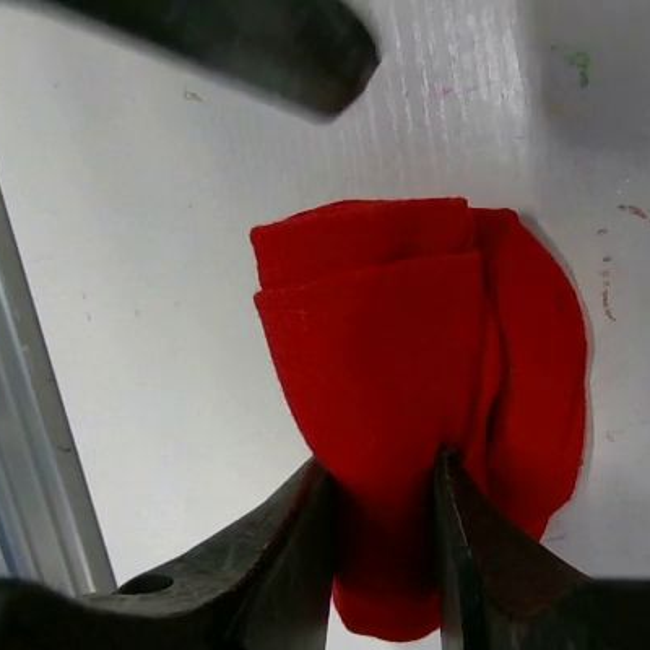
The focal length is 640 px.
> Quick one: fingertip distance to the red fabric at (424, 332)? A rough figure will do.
The gap from the gripper tips to the red fabric at (424, 332) is around 4 cm.
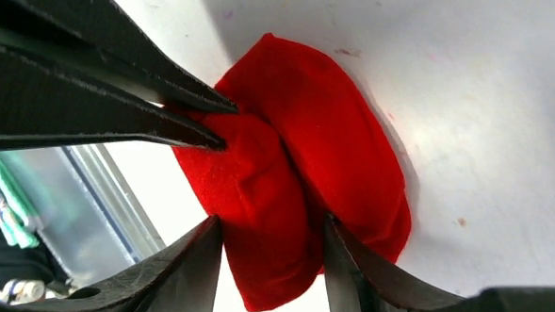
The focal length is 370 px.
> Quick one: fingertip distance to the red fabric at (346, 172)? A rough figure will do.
The gap from the gripper tips to the red fabric at (346, 172) is around 5 cm.
